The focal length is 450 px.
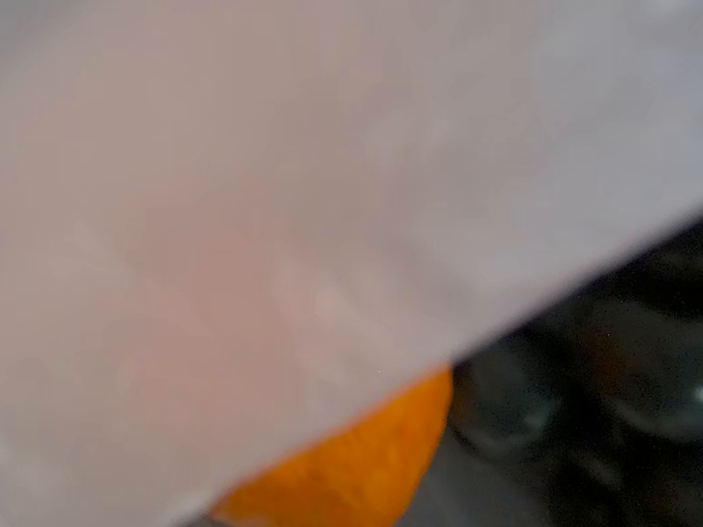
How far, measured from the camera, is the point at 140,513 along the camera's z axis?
0.11m

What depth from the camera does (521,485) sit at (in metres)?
0.11

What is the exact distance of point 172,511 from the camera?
0.339ft

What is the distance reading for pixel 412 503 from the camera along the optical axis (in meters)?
0.10

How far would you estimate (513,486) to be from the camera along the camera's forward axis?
0.357ft

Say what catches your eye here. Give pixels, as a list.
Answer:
- orange (348,484)
